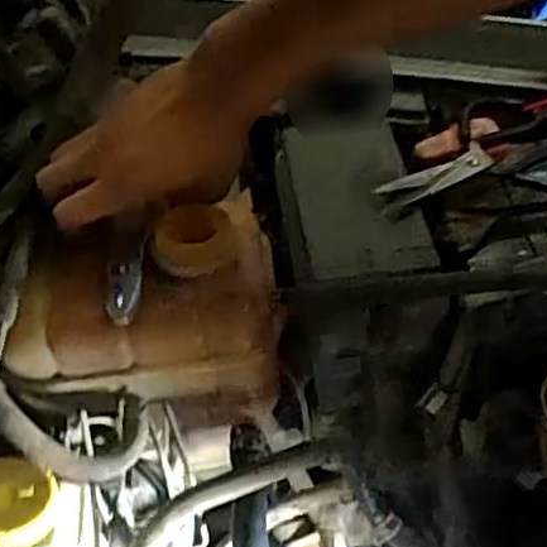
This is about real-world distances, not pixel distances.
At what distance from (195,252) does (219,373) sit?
8.5 cm

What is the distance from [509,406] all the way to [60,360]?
329 mm

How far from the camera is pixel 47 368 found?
0.503m

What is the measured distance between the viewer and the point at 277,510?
57.3 centimetres

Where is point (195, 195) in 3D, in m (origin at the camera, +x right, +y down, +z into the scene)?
(-0.054, -0.053, 0.546)

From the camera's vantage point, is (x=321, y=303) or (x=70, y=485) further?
(x=321, y=303)

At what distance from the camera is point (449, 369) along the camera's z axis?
594 millimetres

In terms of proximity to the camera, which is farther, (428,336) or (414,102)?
(414,102)

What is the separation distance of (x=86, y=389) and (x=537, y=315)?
330 millimetres

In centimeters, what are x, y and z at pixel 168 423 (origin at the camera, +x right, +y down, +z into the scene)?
(-8.7, 12.7, 63.5)

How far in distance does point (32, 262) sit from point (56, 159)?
0.074 metres

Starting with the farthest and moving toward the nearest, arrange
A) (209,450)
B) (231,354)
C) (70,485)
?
(209,450) > (231,354) > (70,485)

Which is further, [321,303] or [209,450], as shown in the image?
[209,450]

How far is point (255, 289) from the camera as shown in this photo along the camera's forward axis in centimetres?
51.6

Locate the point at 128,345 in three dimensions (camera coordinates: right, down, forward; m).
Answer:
(-0.095, 0.048, 0.505)

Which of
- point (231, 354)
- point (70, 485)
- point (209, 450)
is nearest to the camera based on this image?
point (70, 485)

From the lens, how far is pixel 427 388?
605 millimetres

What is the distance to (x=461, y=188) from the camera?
638 mm

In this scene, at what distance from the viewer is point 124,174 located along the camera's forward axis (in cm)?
53.2

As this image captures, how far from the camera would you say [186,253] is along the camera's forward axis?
509mm

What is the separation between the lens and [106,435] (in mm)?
647

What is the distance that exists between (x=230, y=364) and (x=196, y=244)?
0.277 feet

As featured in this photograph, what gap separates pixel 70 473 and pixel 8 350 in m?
0.093
